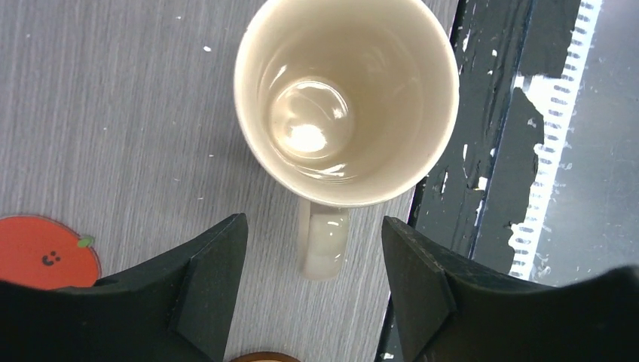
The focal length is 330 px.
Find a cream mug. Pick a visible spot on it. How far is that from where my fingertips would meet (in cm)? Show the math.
Where the fingertips would meet: at (312, 222), depth ≈ 14.9 cm
Cream mug: at (380, 90), depth ≈ 18.0 cm
Forward = object depth - fingertip depth = 18.0 - 14.9 = 3.1 cm
Right of the fingertips ≈ 3.7 cm
Down from the fingertips ≈ -6.9 cm
Distance = √(forward² + right² + down²) = √(3.1² + 3.7² + (-6.9)²) = 8.4 cm
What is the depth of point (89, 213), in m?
0.244
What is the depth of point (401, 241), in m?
0.115
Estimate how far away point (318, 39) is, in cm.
16.7
